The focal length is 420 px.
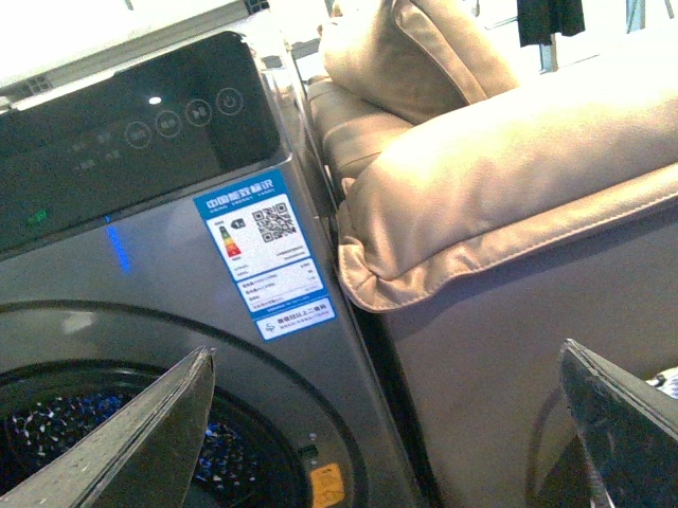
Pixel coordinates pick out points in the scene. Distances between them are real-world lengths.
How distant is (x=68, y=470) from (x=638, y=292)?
465 mm

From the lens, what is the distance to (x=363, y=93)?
2.668ft

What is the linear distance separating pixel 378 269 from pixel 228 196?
0.132m

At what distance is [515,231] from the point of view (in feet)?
1.131

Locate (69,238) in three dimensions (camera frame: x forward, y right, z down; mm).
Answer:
(308, -199, -15)

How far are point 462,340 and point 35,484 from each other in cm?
38.7

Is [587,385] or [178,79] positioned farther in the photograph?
[178,79]

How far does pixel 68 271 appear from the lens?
31.8cm

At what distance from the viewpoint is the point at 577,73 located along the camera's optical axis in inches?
15.85

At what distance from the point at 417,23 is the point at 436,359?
444mm

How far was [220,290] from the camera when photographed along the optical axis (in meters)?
0.334

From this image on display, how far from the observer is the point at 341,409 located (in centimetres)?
40.8

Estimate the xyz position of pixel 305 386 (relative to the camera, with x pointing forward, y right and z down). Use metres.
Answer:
(0.392, -0.031, 0.119)

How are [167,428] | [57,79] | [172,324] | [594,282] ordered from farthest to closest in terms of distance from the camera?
[57,79]
[594,282]
[172,324]
[167,428]

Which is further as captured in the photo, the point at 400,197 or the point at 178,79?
the point at 400,197

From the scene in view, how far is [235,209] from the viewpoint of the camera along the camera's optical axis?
305 millimetres

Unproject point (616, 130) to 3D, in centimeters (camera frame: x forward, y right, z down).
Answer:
(34.2, 22.6, -10.5)

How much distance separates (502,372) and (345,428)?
168 millimetres

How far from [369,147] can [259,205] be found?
361 millimetres

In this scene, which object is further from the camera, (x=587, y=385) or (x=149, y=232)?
(x=149, y=232)

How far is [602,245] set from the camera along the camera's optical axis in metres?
0.378

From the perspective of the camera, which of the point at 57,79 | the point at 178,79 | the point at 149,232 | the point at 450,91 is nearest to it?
the point at 178,79

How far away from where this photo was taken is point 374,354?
0.414 metres
